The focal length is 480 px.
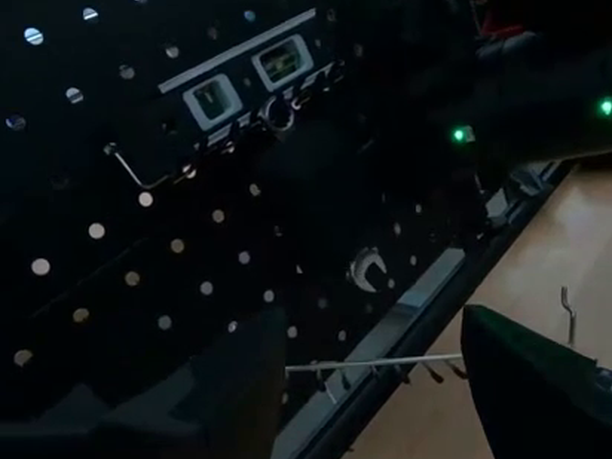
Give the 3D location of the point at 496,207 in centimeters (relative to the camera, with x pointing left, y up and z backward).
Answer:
(-19.7, 2.3, -48.4)

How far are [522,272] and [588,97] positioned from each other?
269mm

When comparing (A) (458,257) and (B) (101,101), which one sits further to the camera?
(A) (458,257)

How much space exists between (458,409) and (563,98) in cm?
22.6

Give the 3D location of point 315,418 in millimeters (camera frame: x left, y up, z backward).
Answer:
(-7, -138, -346)

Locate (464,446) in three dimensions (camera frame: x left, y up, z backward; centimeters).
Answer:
(-10.1, -13.9, -29.5)

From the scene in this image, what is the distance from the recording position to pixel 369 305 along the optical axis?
0.378 metres

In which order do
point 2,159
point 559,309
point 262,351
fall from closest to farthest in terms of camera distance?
point 262,351 → point 2,159 → point 559,309

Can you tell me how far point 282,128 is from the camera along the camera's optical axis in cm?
30.5

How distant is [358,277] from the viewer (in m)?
0.372

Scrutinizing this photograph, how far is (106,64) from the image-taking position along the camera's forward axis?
272 millimetres

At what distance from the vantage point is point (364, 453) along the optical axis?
32.8cm

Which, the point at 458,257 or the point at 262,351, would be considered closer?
the point at 262,351

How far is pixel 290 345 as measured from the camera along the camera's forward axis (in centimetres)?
33.4

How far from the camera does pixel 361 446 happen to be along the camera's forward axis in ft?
1.097

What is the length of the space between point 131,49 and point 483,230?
0.345 meters

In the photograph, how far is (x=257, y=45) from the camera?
30.0 centimetres

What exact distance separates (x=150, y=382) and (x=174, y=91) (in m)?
0.164

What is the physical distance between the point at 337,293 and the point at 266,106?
146 millimetres

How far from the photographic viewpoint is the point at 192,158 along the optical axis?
0.905 feet

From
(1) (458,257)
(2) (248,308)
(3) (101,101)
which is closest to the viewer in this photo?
(3) (101,101)

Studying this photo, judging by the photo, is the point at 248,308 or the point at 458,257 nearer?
the point at 248,308

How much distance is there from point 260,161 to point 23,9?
0.153m
